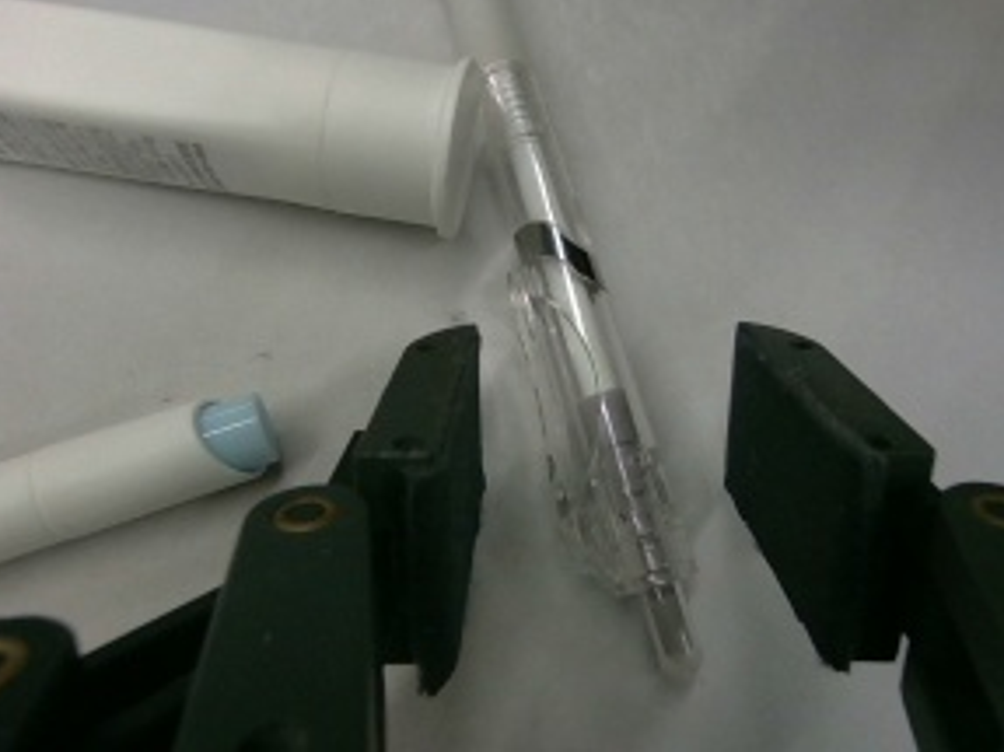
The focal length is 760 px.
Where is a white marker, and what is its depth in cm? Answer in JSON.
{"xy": [29, 498], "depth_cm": 9.6}
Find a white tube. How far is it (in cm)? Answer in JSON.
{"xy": [155, 106], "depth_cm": 10.7}
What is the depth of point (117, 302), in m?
0.118
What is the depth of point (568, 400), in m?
0.114
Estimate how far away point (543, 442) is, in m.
0.116
